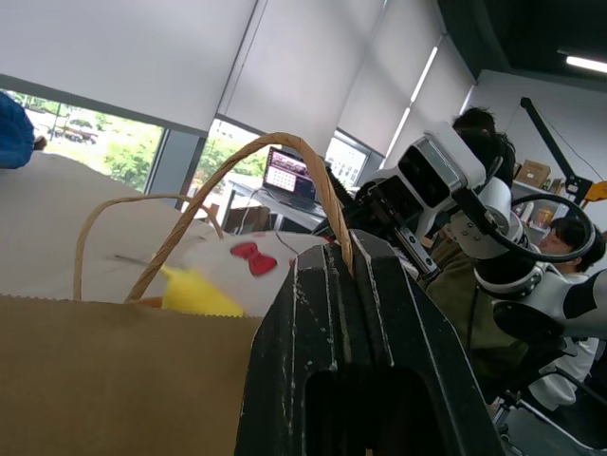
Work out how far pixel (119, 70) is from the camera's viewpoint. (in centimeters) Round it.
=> The distance from the camera to pixel (119, 70) is 105 centimeters.
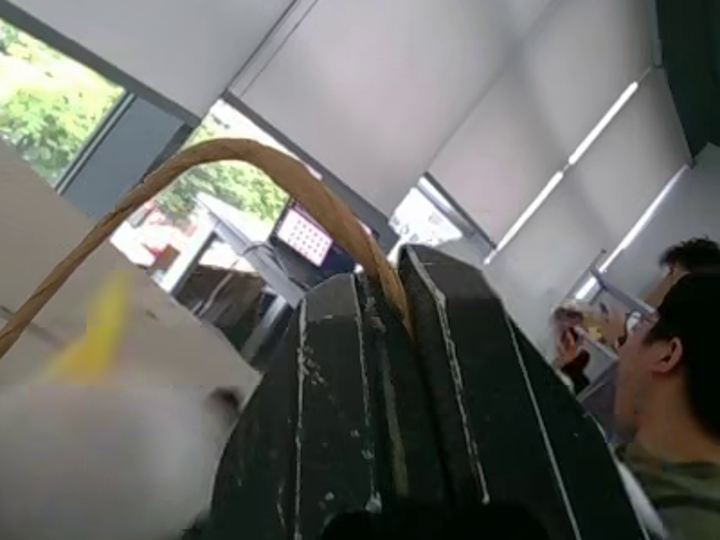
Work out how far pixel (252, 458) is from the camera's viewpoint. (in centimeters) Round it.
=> The distance from the camera to pixel (252, 458) is 6 centimeters.
